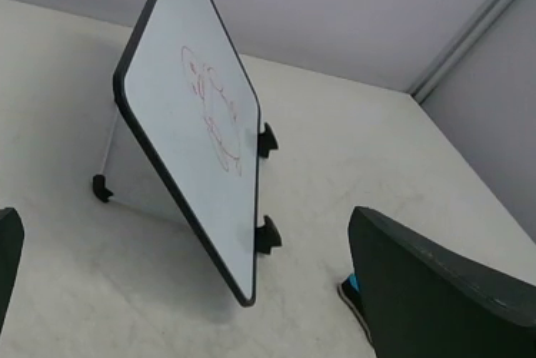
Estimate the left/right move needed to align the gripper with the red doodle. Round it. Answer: right by 3 cm
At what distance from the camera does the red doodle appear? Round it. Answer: 49 cm
